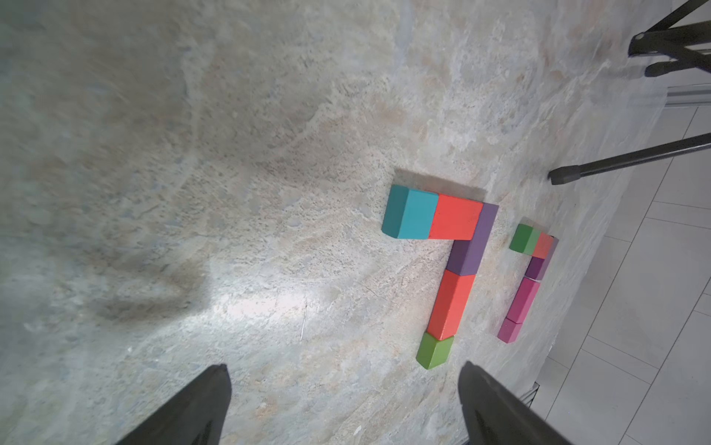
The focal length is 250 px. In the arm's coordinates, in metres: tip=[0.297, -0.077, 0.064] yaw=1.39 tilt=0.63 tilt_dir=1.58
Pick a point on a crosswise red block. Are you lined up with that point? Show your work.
Crosswise red block: pixel (457, 212)
Going straight down, the gripper lands at: (289, 303)
Error right in the picture: about 0.123 m
Error up in the picture: about 0.032 m
Picture right, in the arm's axes = (cos(yaw), sin(yaw)) = (cos(1.39), sin(1.39)) = (0.180, 0.984)
Picture up, in the arm's axes = (-sin(yaw), cos(yaw)) = (-0.984, 0.180)
Move = error right * picture right + error up * picture up = 0.123 * (0.180, 0.984) + 0.032 * (-0.984, 0.180) = (-0.009, 0.127) m
New position = tip + move = (0.297, -0.077) + (-0.009, 0.127) = (0.288, 0.050) m
Distance to move = sqrt((-0.009)^2 + 0.127^2) = 0.127 m
Lined up (within 0.02 m)? 0.127 >= 0.02, so no
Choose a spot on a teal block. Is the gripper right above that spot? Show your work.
Teal block: pixel (411, 207)
Going straight down, the gripper lands at: (289, 303)
Error right in the picture: about 0.074 m
Error up in the picture: about 0.042 m
Picture right, in the arm's axes = (cos(yaw), sin(yaw)) = (cos(1.39), sin(1.39)) = (0.180, 0.984)
Picture up, in the arm's axes = (-sin(yaw), cos(yaw)) = (-0.984, 0.180)
Move = error right * picture right + error up * picture up = 0.074 * (0.180, 0.984) + 0.042 * (-0.984, 0.180) = (-0.028, 0.080) m
New position = tip + move = (0.297, -0.077) + (-0.028, 0.080) = (0.269, 0.003) m
Distance to move = sqrt((-0.028)^2 + 0.080^2) = 0.085 m
Lined up (within 0.02 m)? 0.085 >= 0.02, so no
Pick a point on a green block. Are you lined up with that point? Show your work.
Green block: pixel (433, 353)
Going straight down, the gripper lands at: (289, 303)
Error right in the picture: about 0.127 m
Error up in the picture: about -0.095 m
Picture right, in the arm's axes = (cos(yaw), sin(yaw)) = (cos(1.39), sin(1.39)) = (0.180, 0.984)
Picture up, in the arm's axes = (-sin(yaw), cos(yaw)) = (-0.984, 0.180)
Move = error right * picture right + error up * picture up = 0.127 * (0.180, 0.984) + (-0.095) * (-0.984, 0.180) = (0.116, 0.108) m
New position = tip + move = (0.297, -0.077) + (0.116, 0.108) = (0.413, 0.031) m
Distance to move = sqrt(0.116^2 + 0.108^2) = 0.158 m
Lined up (within 0.02 m)? 0.158 >= 0.02, so no
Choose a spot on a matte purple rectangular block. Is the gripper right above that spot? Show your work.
Matte purple rectangular block: pixel (467, 251)
Going straight down, the gripper lands at: (289, 303)
Error right in the picture: about 0.149 m
Error up in the picture: about -0.003 m
Picture right, in the arm's axes = (cos(yaw), sin(yaw)) = (cos(1.39), sin(1.39)) = (0.180, 0.984)
Picture up, in the arm's axes = (-sin(yaw), cos(yaw)) = (-0.984, 0.180)
Move = error right * picture right + error up * picture up = 0.149 * (0.180, 0.984) + (-0.003) * (-0.984, 0.180) = (0.030, 0.146) m
New position = tip + move = (0.297, -0.077) + (0.030, 0.146) = (0.327, 0.069) m
Distance to move = sqrt(0.030^2 + 0.146^2) = 0.149 m
Lined up (within 0.02 m)? 0.149 >= 0.02, so no
